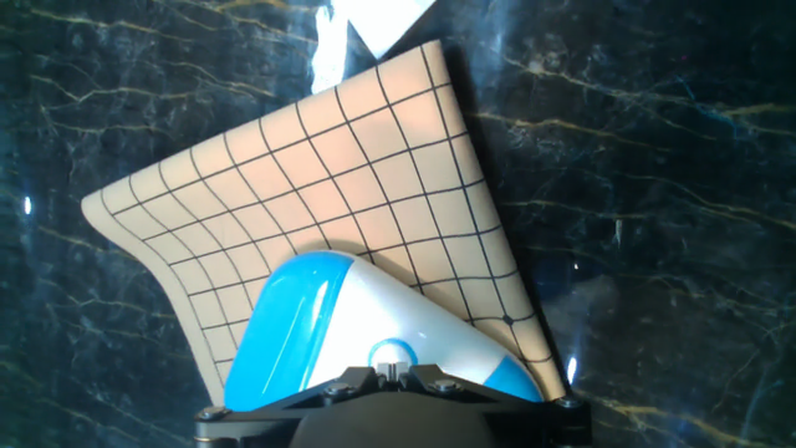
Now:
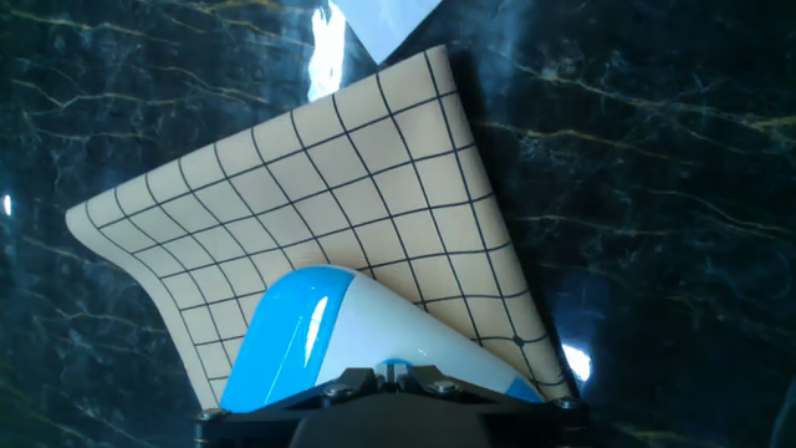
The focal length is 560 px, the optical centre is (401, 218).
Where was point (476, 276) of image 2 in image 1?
[469, 259]
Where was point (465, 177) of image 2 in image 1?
[458, 164]
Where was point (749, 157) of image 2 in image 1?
[720, 144]
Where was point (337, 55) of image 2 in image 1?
[340, 52]
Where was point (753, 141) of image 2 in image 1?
[723, 128]
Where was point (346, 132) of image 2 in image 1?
[347, 122]
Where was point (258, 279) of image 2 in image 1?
[262, 264]
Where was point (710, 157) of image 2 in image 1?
[684, 144]
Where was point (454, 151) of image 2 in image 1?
[448, 139]
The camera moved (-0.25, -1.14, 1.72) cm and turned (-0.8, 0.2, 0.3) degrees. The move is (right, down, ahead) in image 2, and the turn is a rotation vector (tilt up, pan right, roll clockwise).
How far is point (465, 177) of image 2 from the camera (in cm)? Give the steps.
Same point in image 1: (458, 164)
Lens distortion: small
Corrected for the turn = (458, 164) rotated by (0.8, -0.2, -0.3) degrees = (456, 156)
Disparity in y = 156 - 177 = -21 px
Pixels from centre = 156 - 218 = -62 px
Depth = (focal length * move down - pixels from centre * move ahead) / disparity = (560 * (-1.14) - (-62) * 1.72) / (-21) = (-638.4 - (-106.64)) / (-21) = -531.76 / (-21) = 25.3 cm
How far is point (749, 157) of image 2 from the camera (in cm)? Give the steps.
Same point in image 1: (720, 144)
Lens distortion: small
Corrected for the turn = (720, 144) rotated by (0.8, -0.2, -0.3) degrees = (718, 135)
Disparity in x = 718 - 749 = -31 px
Pixels from centre = 718 - 401 = 317 px
Depth = (focal length * move right - pixels from centre * move ahead) / disparity = (560 * (-0.25) - 317 * 1.72) / (-31) = (-140 - 545.24) / (-31) = -685.24 / (-31) = 22.1 cm
